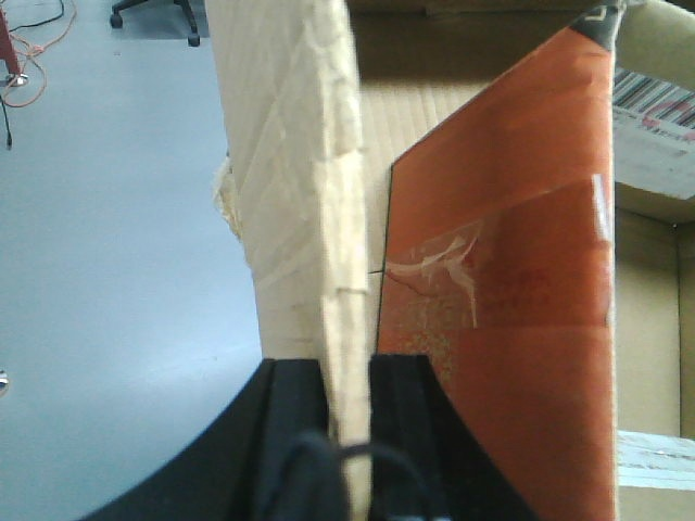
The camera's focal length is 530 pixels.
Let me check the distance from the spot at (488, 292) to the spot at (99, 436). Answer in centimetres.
111.5 cm
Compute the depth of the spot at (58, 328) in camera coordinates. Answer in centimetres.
111.8 cm
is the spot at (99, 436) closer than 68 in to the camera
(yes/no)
yes
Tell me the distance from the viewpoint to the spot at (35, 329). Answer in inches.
43.9 in
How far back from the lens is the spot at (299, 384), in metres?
0.099 m
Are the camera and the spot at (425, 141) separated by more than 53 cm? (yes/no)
no
